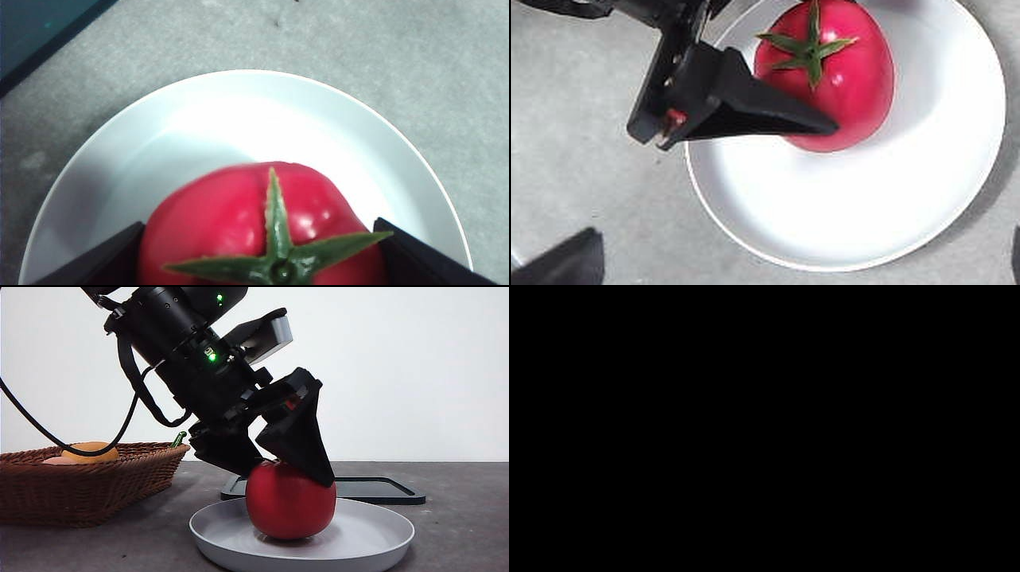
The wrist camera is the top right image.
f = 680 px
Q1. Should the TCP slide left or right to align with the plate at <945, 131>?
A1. right

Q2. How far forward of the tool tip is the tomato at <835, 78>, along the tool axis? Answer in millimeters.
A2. 202

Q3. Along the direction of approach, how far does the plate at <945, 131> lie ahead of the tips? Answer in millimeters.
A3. 234

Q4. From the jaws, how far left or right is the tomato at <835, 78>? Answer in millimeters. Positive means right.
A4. 13

